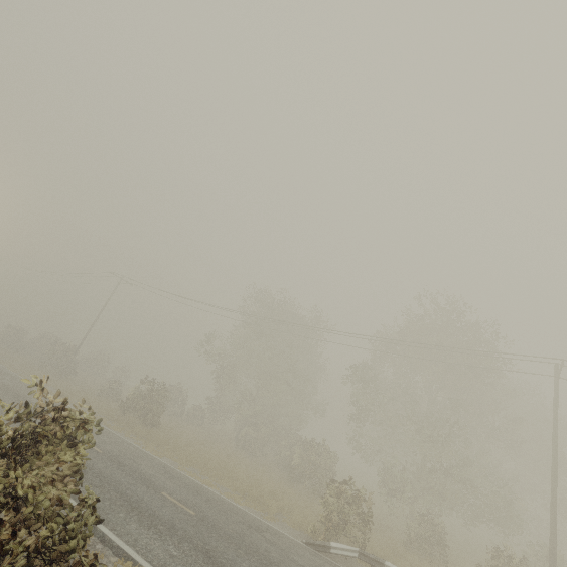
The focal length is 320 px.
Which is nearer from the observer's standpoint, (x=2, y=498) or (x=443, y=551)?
(x=2, y=498)

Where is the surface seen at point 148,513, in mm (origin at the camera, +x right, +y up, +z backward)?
(-4412, -7592, -10668)

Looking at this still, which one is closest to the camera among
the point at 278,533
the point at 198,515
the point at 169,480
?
the point at 198,515

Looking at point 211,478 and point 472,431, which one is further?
point 472,431

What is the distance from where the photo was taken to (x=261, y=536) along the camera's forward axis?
475 inches

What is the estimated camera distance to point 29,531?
553 cm

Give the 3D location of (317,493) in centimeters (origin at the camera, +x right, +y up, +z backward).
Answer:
(224, -1366, -2075)

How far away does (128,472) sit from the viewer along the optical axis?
13.5m

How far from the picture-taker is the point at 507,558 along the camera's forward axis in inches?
555

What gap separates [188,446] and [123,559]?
1570cm

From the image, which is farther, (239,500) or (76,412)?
(239,500)

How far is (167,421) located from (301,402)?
12.8 metres

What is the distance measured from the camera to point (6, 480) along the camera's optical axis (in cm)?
546

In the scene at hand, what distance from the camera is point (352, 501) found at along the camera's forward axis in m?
14.8

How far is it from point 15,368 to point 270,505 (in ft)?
88.3

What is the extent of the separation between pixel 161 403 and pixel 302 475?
1177 cm

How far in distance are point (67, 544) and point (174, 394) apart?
31.8 meters

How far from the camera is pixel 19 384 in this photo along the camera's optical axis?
74.4 feet

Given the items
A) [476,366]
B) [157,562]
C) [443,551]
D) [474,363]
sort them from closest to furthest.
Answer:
[157,562] < [443,551] < [476,366] < [474,363]
